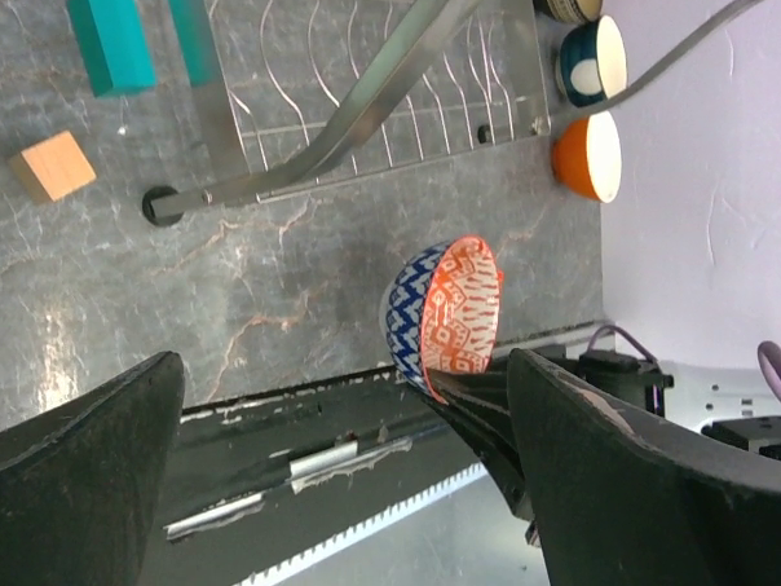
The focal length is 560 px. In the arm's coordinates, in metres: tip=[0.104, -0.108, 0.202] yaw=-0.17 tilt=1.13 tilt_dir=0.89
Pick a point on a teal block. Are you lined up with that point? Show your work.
Teal block: pixel (102, 13)
Where the gripper would land if lowered straight down: (70, 332)
Gap right in the picture ≈ 0.004 m
Gap up in the picture ≈ 0.160 m
Picture right, in the arm's axes = (cos(yaw), sin(yaw)) = (cos(-0.17), sin(-0.17)) = (0.986, -0.169)
Picture up, in the arm's axes = (-sin(yaw), cos(yaw)) = (0.169, 0.986)
Move = gap right × picture right + gap up × picture up = 0.004 × (0.986, -0.169) + 0.160 × (0.169, 0.986) = (0.031, 0.157) m
Goal = tip + move = (0.104, -0.108) + (0.031, 0.157) = (0.135, 0.049) m
Length of the move = √(0.031² + 0.157²) = 0.160 m
Lined up (within 0.02 m)? 0.160 ≥ 0.02, so no
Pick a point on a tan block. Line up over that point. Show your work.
Tan block: pixel (49, 166)
Where the gripper would land if lowered straight down: (70, 332)
Gap right in the picture ≈ -0.020 m
Gap up in the picture ≈ 0.079 m
Picture right, in the arm's axes = (cos(yaw), sin(yaw)) = (cos(-0.17), sin(-0.17)) = (0.986, -0.169)
Picture up, in the arm's axes = (-sin(yaw), cos(yaw)) = (0.169, 0.986)
Move = gap right × picture right + gap up × picture up = -0.020 × (0.986, -0.169) + 0.079 × (0.169, 0.986) = (-0.006, 0.081) m
Goal = tip + move = (0.104, -0.108) + (-0.006, 0.081) = (0.098, -0.027) m
Length of the move = √((-0.006)² + 0.081²) = 0.081 m
Lined up to begin with (within 0.02 m)? 0.081 ≥ 0.02, so no
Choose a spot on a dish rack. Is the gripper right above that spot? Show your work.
Dish rack: pixel (323, 36)
Where the gripper would land if lowered straight down: (70, 332)
Gap right in the picture ≈ 0.178 m
Gap up in the picture ≈ 0.215 m
Picture right, in the arm's axes = (cos(yaw), sin(yaw)) = (cos(-0.17), sin(-0.17)) = (0.986, -0.169)
Picture up, in the arm's axes = (-sin(yaw), cos(yaw)) = (0.169, 0.986)
Move = gap right × picture right + gap up × picture up = 0.178 × (0.986, -0.169) + 0.215 × (0.169, 0.986) = (0.212, 0.182) m
Goal = tip + move = (0.104, -0.108) + (0.212, 0.182) = (0.316, 0.074) m
Length of the move = √(0.212² + 0.182²) = 0.279 m
Lined up (within 0.02 m)? 0.279 ≥ 0.02, so no
